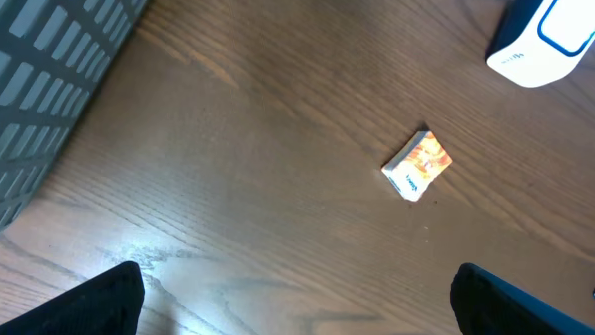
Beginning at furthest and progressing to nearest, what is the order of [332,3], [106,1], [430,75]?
1. [430,75]
2. [332,3]
3. [106,1]

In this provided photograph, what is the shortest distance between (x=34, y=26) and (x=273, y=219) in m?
0.27

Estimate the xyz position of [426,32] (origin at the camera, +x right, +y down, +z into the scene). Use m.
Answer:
(0.167, -0.175, 0.419)

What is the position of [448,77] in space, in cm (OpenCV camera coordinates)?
(20.0, -11.9, 42.8)

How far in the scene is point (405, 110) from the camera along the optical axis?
0.41 metres

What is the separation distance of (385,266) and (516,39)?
0.32 metres

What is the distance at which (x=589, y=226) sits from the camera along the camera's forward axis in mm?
495

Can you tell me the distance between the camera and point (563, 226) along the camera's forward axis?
1.584 ft

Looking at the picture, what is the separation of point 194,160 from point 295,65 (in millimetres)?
159

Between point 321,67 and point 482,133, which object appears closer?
point 321,67

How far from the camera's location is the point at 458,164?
43.6cm

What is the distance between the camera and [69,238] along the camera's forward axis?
0.33 metres

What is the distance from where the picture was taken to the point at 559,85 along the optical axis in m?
0.47

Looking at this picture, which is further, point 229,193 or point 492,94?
point 492,94

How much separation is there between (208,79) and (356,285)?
0.993 ft

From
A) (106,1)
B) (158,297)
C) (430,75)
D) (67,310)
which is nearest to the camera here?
(67,310)

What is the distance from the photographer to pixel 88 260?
0.33 metres

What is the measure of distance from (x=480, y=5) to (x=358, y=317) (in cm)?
44.4

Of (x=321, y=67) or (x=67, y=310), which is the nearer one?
(x=67, y=310)

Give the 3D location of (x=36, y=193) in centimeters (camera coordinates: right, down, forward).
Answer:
(-26.2, 2.6, 32.1)

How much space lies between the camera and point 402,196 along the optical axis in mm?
418

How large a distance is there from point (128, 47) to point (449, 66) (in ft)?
1.28

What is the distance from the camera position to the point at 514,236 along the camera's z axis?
0.46 metres
